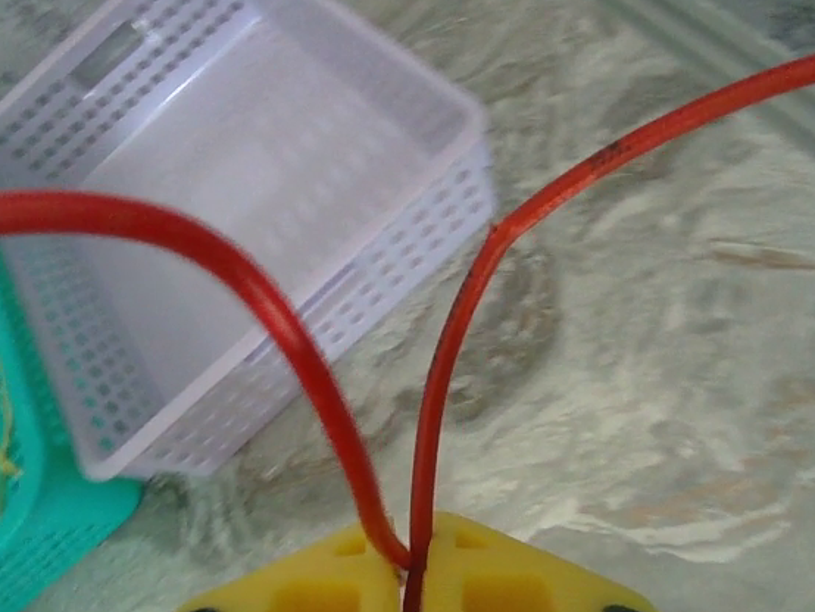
The teal basket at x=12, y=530, relative to the gripper: left side or right side? Answer: Left
In gripper-forward terms, how far away is the teal basket from the tips? Answer: 11.3 cm
